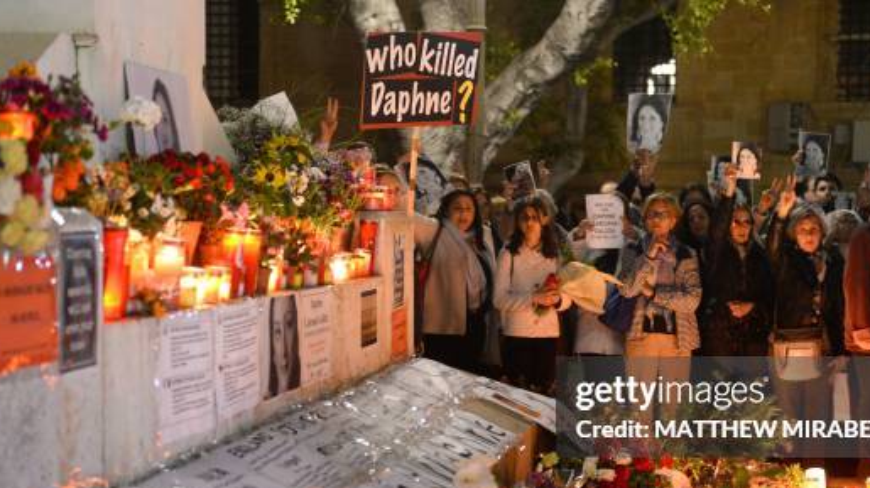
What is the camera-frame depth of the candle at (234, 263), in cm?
758.2
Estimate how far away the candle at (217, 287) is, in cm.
723.0
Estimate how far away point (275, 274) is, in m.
8.109
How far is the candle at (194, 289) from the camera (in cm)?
692.6
